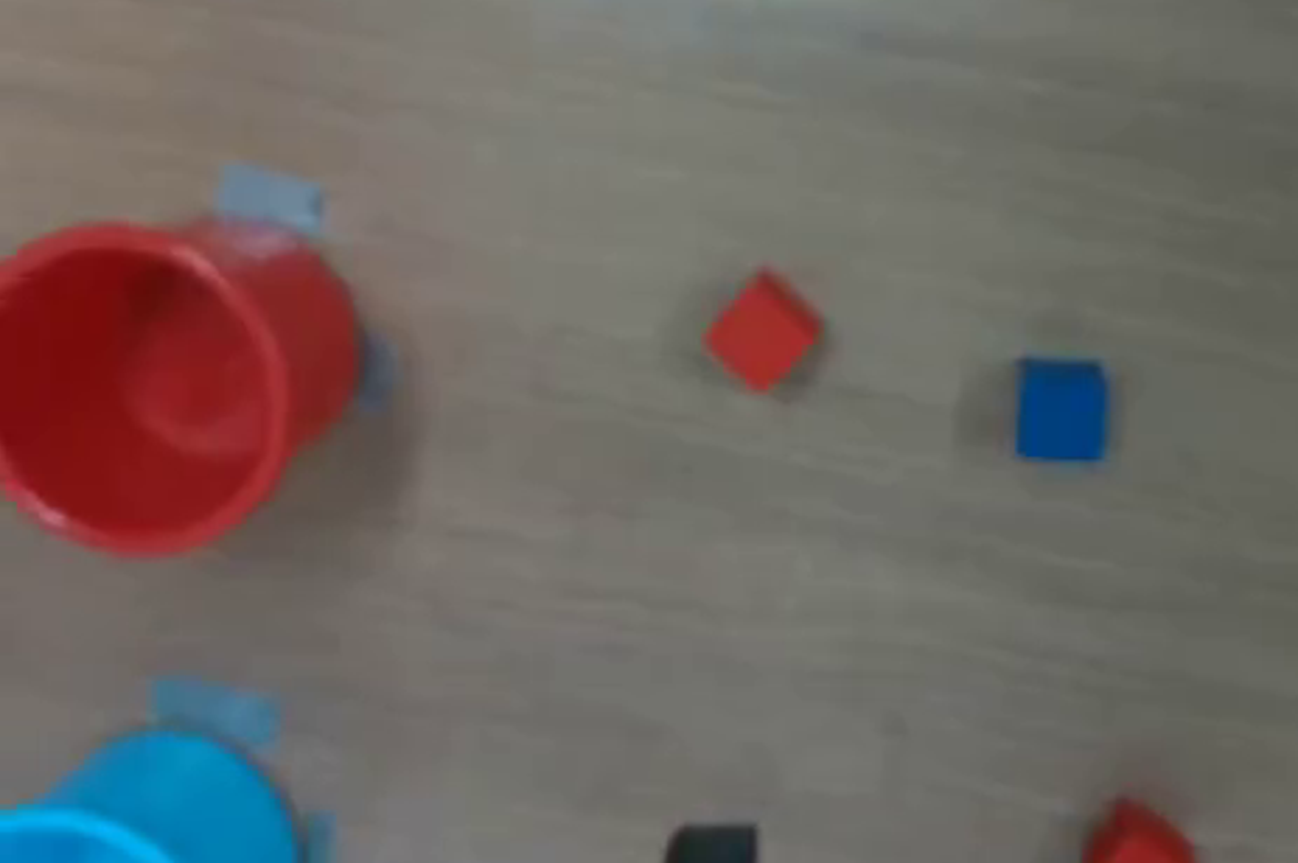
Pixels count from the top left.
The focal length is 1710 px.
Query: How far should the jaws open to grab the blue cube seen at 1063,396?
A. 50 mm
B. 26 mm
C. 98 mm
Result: B.
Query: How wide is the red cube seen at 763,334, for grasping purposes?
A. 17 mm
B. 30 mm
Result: B.
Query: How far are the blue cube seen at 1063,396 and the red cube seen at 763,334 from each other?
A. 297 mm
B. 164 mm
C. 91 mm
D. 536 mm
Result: C.
